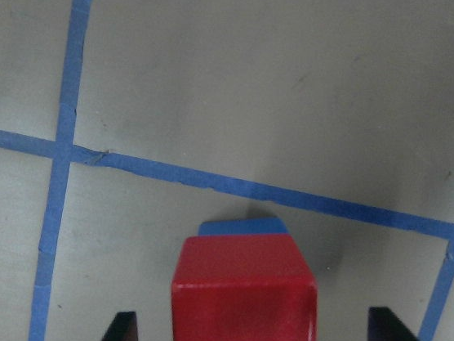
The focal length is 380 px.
Query: Quick one: gripper-relative move to the red block at column 245, row 289, all three components?
A) left: 0 inches, then up: 1 inch, then back: 1 inch B) left: 0 inches, then down: 1 inch, then back: 1 inch
Result: A
